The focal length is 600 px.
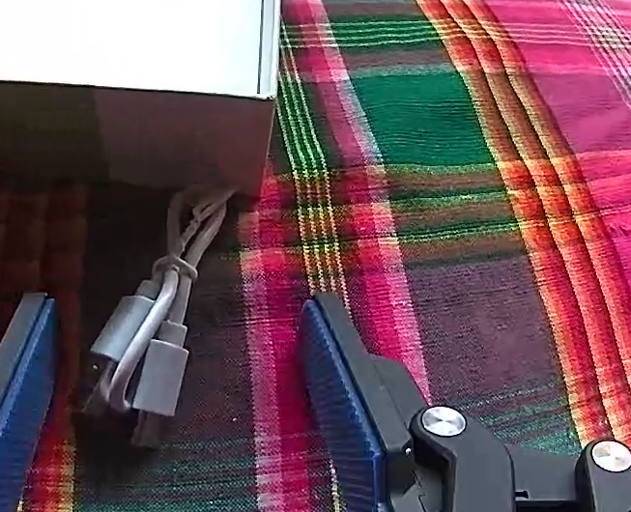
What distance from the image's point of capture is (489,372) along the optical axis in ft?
0.445

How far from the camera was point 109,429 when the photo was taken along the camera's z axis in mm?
114

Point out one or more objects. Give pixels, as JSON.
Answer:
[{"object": "coiled white USB cable", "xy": [146, 333]}]

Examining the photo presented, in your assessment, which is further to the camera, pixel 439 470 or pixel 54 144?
pixel 54 144

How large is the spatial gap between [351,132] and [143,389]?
9.0 centimetres

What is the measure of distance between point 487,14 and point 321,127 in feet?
0.309

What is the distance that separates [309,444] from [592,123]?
14.0cm

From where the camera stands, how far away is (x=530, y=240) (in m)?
0.156

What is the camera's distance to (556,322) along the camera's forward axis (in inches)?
5.70

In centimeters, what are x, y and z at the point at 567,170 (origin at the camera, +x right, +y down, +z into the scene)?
(7.9, -2.3, 17.1)

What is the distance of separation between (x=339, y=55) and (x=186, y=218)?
78 millimetres

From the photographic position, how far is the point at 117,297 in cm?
12.8

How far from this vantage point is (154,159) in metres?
0.132

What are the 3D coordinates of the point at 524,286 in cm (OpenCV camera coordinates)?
(5.5, 0.9, 14.8)

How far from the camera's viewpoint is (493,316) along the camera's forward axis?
143 mm

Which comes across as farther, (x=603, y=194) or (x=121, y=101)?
(x=603, y=194)

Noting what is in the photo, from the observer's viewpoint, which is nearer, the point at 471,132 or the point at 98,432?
the point at 98,432

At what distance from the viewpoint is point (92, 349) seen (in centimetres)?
11.3
